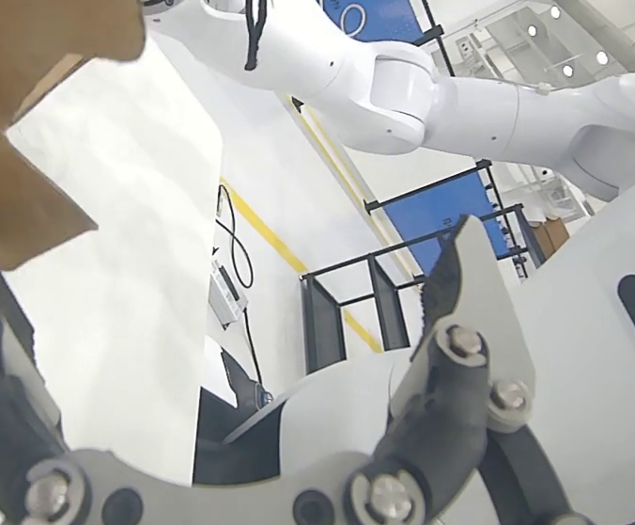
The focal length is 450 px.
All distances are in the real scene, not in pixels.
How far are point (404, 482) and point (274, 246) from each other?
2254 mm

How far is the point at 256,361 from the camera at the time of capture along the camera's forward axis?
1.810 m

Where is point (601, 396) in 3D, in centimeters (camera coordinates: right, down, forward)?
(21.7, 10.1, 40.2)

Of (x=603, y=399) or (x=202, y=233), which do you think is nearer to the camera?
(x=603, y=399)

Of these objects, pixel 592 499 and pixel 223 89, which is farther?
pixel 223 89

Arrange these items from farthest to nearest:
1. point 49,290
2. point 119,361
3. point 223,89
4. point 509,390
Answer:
point 223,89 → point 119,361 → point 49,290 → point 509,390

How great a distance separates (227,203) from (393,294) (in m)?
0.906

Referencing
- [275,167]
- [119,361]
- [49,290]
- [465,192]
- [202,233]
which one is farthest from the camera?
[465,192]

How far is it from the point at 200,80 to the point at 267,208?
29.87 inches

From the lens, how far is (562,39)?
532.9 cm

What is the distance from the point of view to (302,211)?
2808mm

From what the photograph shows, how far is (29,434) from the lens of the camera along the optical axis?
0.061 m

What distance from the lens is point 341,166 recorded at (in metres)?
3.857

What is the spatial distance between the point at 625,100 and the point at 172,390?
0.553 m

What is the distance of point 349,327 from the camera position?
2.782 m

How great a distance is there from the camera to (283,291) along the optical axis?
2225 mm

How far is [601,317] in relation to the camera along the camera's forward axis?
41.3 cm

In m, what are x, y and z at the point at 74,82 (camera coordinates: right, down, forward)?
(-0.258, -0.191, 0.425)

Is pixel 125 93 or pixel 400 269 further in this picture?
pixel 400 269

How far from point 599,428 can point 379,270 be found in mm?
1912

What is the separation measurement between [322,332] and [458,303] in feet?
7.387

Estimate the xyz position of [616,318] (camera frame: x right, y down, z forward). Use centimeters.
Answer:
(23.2, 4.2, 40.3)

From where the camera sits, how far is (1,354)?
66mm
